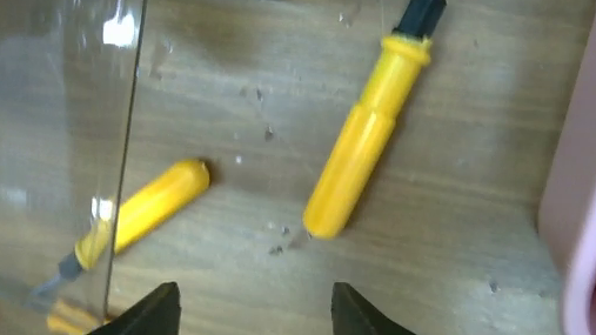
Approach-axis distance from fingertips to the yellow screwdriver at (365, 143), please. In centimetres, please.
approx. 5.7 centimetres
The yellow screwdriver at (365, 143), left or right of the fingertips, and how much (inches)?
right 1.6 inches
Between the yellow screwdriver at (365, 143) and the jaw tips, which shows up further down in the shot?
the jaw tips
